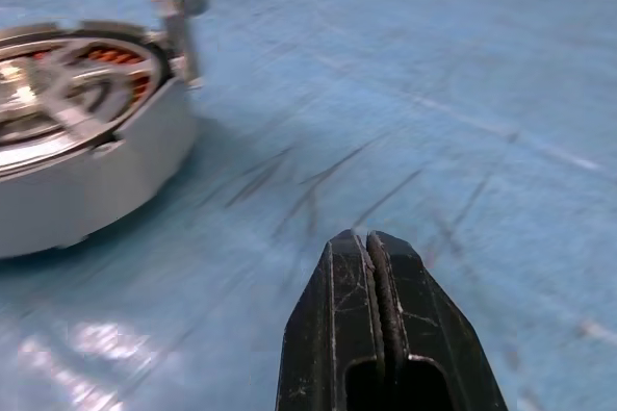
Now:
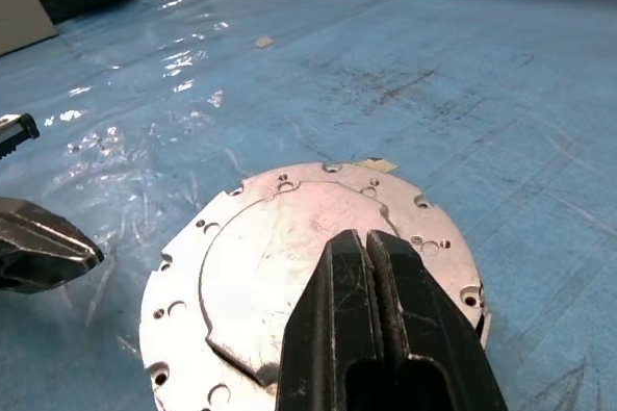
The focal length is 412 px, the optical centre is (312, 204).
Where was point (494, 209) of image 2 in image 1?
[258, 62]
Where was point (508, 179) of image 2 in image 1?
[276, 42]
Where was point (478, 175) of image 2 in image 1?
[252, 41]
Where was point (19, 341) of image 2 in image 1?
out of view
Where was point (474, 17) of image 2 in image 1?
out of view
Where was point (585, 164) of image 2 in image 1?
[339, 31]
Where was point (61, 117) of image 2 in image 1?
out of view
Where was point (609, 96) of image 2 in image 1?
out of view
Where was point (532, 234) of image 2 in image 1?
[283, 75]
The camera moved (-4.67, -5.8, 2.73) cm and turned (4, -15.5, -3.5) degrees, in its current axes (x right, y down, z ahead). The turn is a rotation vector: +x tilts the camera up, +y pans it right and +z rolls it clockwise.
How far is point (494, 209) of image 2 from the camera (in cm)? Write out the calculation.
Same point in image 1: (258, 62)
Lens distortion: small
With the camera's turn undone = (258, 62) rotated by (-4, 15.5, 3.5) degrees = (378, 94)
Parallax in x = 378 - 494 = -116 px
Pixels from centre = 378 - 312 = 66 px
Depth = (focal length * move right - pixels from centre * move ahead) / parallax = (412 * (-4.67) - 66 * 2.73) / (-116) = (-1924.04 - 180.18) / (-116) = -2104.22 / (-116) = 18.1 cm
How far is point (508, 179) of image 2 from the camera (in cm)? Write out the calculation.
Same point in image 1: (276, 42)
Lens distortion: small
With the camera's turn undone = (276, 42) rotated by (-4, 15.5, 3.5) degrees = (397, 74)
Parallax in x = 397 - 508 = -111 px
Pixels from centre = 397 - 312 = 85 px
Depth = (focal length * move right - pixels from centre * move ahead) / parallax = (412 * (-4.67) - 85 * 2.73) / (-111) = (-1924.04 - 232.05) / (-111) = -2156.09 / (-111) = 19.4 cm
